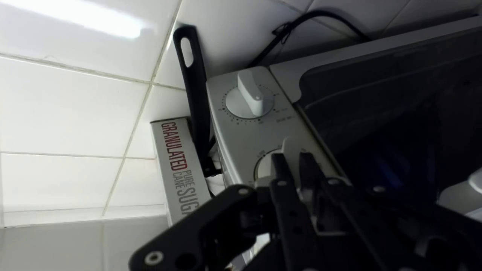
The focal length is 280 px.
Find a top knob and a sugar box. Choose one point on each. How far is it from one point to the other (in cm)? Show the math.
Top knob: pixel (289, 145), depth ≈ 18.4 cm
Sugar box: pixel (177, 162), depth ≈ 27.2 cm
Offset in the image plane ≈ 9.7 cm
Depth offset = 27.2 - 18.4 = 8.8 cm
Total distance = √(offset in the image plane² + depth offset²) = √(9.7² + 8.8²) = 13.1 cm
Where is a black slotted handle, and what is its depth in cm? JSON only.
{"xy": [194, 78], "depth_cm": 25.7}
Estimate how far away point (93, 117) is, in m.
0.27
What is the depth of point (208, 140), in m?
0.29
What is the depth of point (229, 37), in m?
0.25
